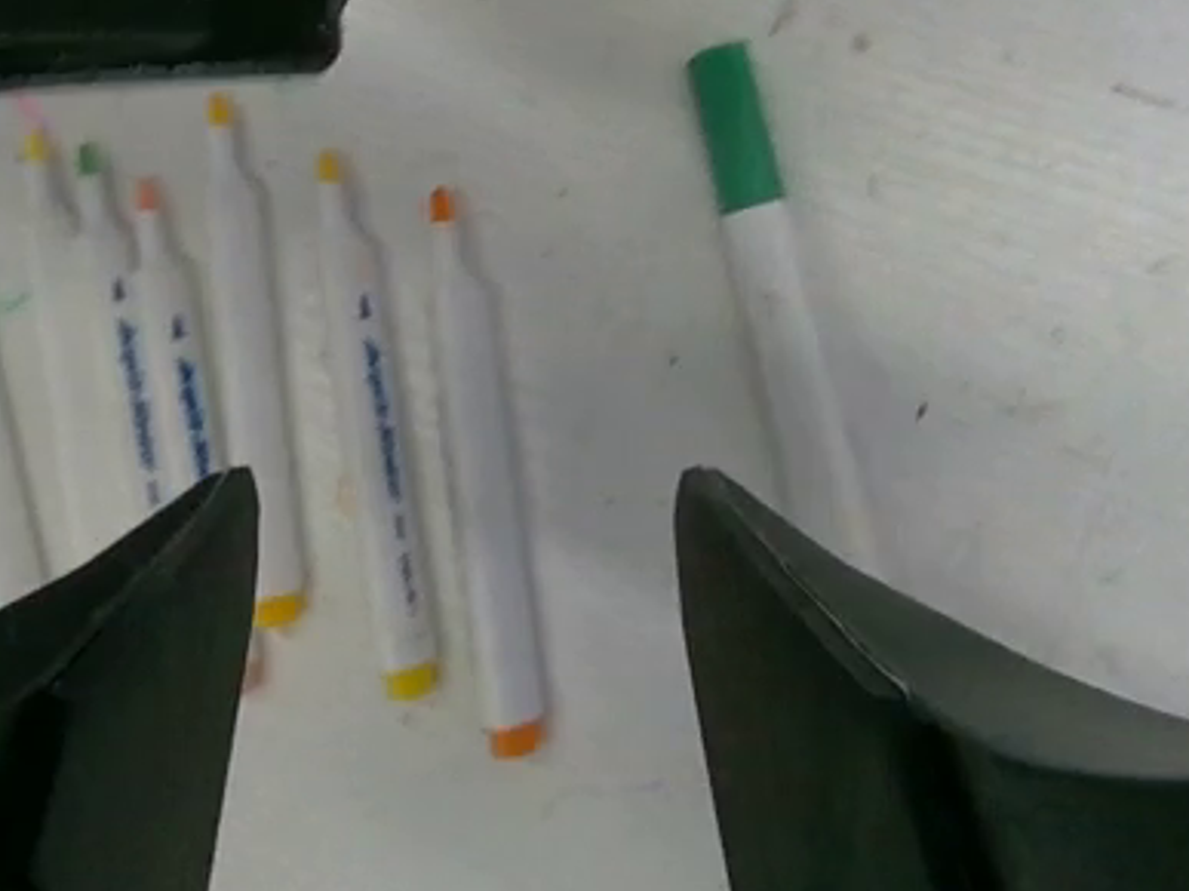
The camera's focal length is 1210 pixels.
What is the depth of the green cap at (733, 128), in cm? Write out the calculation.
True size ≈ 3.1 cm
Edge pixels: (713, 46), (753, 204)
Apparent size = sqrt((753 - 713)^2 + (204 - 46)^2) = 163 px
Depth = focal length * true size / apparent size = 1210 * 3.1 / 163 = 23.0 cm
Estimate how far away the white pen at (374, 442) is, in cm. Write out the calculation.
True size ≈ 11.2 cm
Edge pixels: (330, 151), (413, 695)
Apparent size = sqrt((413 - 330)^2 + (695 - 151)^2) = 550 px
Depth = focal length * true size / apparent size = 1210 * 11.2 / 550 = 24.6 cm
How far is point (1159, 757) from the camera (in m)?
0.07
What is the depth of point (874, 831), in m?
0.08
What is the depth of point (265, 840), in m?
0.26
